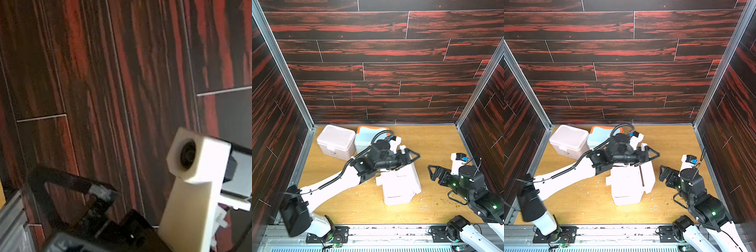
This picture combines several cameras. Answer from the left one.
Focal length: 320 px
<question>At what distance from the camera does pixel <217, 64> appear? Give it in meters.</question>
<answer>Around 0.552 m.</answer>
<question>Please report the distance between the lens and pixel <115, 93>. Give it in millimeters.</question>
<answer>It's about 581 mm away.</answer>
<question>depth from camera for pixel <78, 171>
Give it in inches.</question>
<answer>Roughly 24.9 in.</answer>
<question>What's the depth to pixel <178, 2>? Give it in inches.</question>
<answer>Close to 20.9 in.</answer>
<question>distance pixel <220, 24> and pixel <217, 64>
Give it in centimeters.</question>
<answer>5.5 cm or so.</answer>
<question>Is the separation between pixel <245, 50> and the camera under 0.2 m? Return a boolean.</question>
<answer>false</answer>
